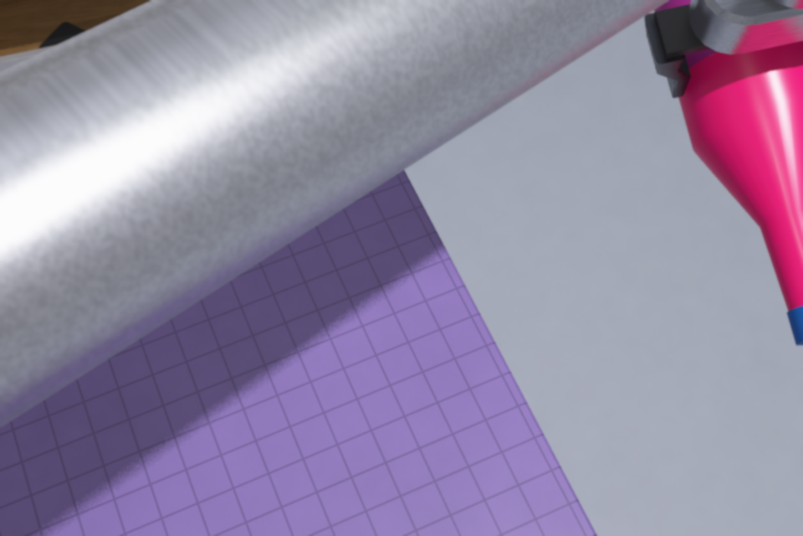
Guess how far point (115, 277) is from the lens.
17.2 cm
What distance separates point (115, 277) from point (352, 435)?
40.6 cm
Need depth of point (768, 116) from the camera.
52.2 cm
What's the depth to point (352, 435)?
56.7 cm
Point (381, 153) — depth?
20.3 cm
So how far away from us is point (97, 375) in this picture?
58.5 cm
